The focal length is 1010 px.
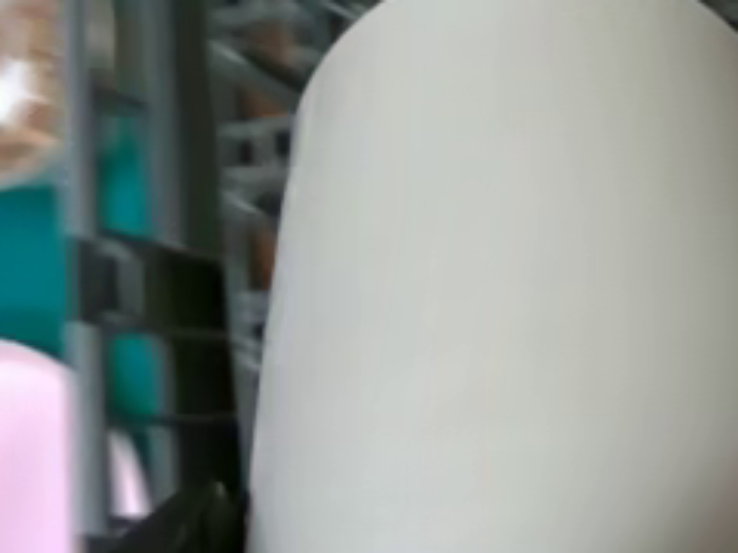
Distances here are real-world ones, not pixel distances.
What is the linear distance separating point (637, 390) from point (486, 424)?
0.042 ft

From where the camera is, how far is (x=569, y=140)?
0.098m

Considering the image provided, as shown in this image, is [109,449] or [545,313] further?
[109,449]

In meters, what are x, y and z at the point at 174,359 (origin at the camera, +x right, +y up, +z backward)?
(-0.067, -0.029, -0.383)

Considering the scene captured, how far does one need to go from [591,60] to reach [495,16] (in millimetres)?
13

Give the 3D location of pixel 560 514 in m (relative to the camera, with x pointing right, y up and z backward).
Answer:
(0.015, -0.018, -0.077)

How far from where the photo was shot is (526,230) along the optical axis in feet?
0.301

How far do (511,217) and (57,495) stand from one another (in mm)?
399

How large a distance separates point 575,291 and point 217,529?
0.121 feet

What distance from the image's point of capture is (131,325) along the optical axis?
0.363 m

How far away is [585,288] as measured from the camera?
0.087 metres

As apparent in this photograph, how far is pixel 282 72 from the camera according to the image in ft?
1.407

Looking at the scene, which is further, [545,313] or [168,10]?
[168,10]

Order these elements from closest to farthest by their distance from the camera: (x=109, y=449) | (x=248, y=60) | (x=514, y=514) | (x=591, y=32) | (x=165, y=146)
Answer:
(x=514, y=514), (x=591, y=32), (x=109, y=449), (x=165, y=146), (x=248, y=60)

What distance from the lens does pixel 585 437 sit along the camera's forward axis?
0.080m

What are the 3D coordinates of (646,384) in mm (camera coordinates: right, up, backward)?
(23, -9, -82)

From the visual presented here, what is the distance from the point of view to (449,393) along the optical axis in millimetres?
84

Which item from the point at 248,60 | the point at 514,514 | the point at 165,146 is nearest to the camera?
the point at 514,514

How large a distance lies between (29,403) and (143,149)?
0.433ft

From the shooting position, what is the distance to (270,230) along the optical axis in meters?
0.428

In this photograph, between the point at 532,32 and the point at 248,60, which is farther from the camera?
the point at 248,60

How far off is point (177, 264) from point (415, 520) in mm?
321

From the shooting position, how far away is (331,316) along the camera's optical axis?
3.80 inches
